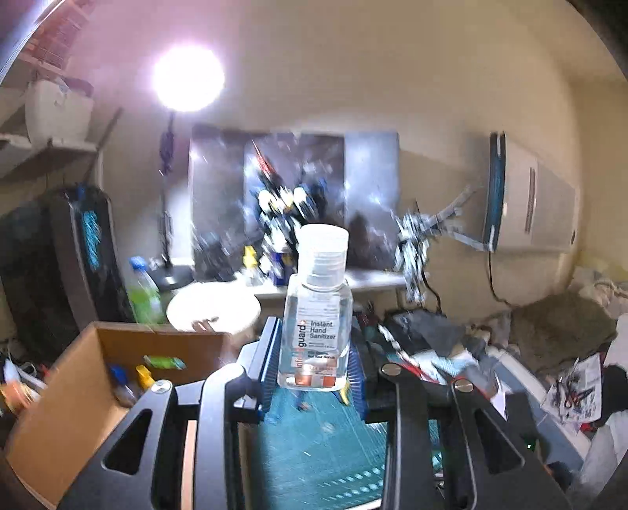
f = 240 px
<question>Checking: how far is the mat at column 314, row 451 from the sanitizer bottle at column 316, row 314? No need to be exact. Tell me briefly.</question>
<answer>Approximately 33 centimetres.</answer>
<question>Checking: how far is the spot at pixel column 134, row 346 from the spot at pixel column 250, row 460? No need to be exact. Tell me briefly.</question>
<answer>Approximately 26 centimetres.</answer>
<question>Checking: how far is the spot at pixel column 240, row 410 from the spot at pixel column 305, row 312? No need to be exact. Tell me briefly.</question>
<answer>Approximately 4 centimetres.</answer>
<question>Checking: how far is the spot at pixel column 230, row 293 from the spot at pixel column 488, row 323? No need to be exact. Tell me briefly.</question>
<answer>Approximately 109 centimetres.</answer>
